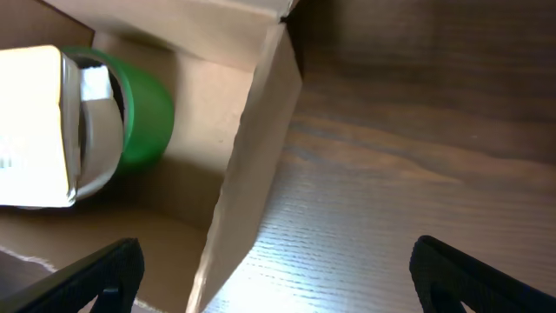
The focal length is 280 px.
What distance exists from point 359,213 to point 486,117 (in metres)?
0.108

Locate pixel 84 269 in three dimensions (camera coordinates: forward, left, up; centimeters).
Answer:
(7.2, 4.9, -3.0)

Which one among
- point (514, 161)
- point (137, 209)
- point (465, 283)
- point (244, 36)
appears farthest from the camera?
point (137, 209)

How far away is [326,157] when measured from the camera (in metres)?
0.208

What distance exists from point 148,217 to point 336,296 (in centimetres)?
15.3

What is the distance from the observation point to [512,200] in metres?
0.186

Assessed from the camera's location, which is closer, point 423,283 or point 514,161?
point 423,283

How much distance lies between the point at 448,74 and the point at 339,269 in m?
0.158

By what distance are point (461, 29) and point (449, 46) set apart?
1.3 centimetres

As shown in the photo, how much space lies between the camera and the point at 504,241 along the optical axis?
0.187 metres

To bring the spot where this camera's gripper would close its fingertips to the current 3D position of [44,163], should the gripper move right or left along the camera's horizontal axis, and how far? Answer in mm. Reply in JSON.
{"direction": "left", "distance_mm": 106}

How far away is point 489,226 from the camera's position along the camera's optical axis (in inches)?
7.42

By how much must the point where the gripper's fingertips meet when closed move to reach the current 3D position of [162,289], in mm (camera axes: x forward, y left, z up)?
(40, 54, -30)

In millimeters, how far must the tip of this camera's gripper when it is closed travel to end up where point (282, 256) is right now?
127

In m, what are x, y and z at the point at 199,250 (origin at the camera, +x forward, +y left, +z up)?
(0.186, 0.050, -0.063)

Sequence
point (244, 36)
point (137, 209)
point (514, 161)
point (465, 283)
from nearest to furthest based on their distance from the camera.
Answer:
point (465, 283) → point (244, 36) → point (514, 161) → point (137, 209)

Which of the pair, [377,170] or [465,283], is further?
[377,170]

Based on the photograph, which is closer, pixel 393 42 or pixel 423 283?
pixel 423 283

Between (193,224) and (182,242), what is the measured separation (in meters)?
0.034

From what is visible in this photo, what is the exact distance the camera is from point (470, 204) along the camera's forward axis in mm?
191

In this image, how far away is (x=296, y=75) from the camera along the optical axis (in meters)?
0.178

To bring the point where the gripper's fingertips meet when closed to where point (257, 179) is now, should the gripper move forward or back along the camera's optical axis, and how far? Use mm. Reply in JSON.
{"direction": "forward", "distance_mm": 72}

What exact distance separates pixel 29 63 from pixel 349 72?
0.186 meters

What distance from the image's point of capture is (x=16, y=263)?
0.847 feet

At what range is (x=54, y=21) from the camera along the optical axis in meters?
0.206

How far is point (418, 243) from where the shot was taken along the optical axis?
0.090 metres

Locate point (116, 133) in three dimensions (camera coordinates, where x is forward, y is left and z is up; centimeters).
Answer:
(16.2, 9.1, 1.3)
